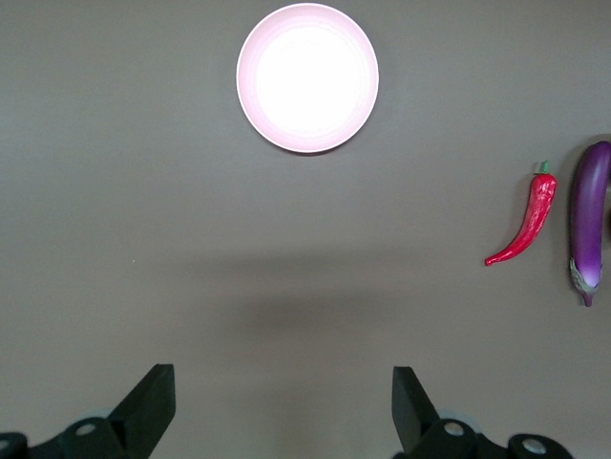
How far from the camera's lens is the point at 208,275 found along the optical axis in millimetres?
580

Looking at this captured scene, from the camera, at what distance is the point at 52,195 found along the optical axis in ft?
1.83

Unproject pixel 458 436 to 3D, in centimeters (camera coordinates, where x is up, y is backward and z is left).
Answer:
(-5.5, -10.0, -4.1)

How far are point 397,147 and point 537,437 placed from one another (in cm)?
49.4

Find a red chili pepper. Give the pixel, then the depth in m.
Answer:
[525, 225], 0.561 m

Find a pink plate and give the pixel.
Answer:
(307, 77)

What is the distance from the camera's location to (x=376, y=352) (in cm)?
60.3

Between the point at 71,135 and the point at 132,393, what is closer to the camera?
the point at 132,393

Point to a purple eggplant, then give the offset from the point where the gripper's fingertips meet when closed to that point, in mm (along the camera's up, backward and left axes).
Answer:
(589,223), offset (78, -377, -425)

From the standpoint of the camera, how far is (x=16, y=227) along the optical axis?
56.5 centimetres

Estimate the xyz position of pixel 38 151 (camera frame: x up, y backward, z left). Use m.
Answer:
(0.122, -0.547, 0.403)

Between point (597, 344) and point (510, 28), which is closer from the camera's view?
point (510, 28)

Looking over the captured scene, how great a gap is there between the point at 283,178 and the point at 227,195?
3.46 inches

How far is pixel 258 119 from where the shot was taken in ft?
1.72

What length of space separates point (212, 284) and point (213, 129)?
23.6 cm

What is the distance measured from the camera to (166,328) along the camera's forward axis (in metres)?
0.59

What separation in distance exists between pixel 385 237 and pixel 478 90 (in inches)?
10.02

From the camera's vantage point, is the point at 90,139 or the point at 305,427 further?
the point at 305,427

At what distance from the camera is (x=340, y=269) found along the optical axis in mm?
580

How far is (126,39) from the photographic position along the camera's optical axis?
1.714ft
